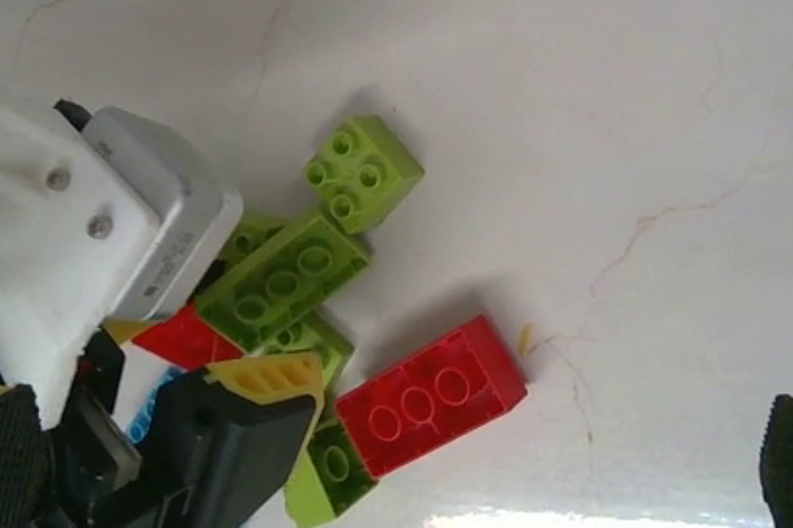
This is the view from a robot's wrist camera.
* **grip width for the long red lego at pixel (458, 383):** 3.1 cm
* **depth to the long red lego at pixel (458, 383):** 25.9 cm
* **length of the long red lego at pixel (458, 383):** 6.7 cm
